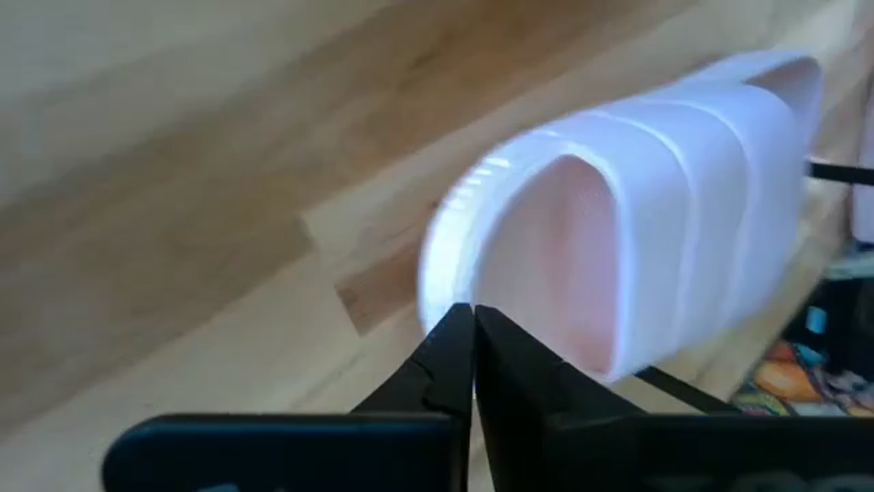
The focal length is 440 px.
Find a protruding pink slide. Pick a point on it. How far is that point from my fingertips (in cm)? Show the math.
Where the fingertips would meet: pixel (481, 327), depth ≈ 11.0 cm
Protruding pink slide: pixel (587, 223), depth ≈ 14.5 cm
Forward = object depth - fingertip depth = 14.5 - 11.0 = 3.5 cm
Right of the fingertips ≈ 3.8 cm
Down from the fingertips ≈ -2.8 cm
Total distance = sqrt(forward^2 + right^2 + down^2) = sqrt(3.5^2 + 3.8^2 + (-2.8)^2) = 5.9 cm
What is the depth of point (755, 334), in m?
0.403
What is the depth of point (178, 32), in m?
0.087
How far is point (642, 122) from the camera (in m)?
0.138
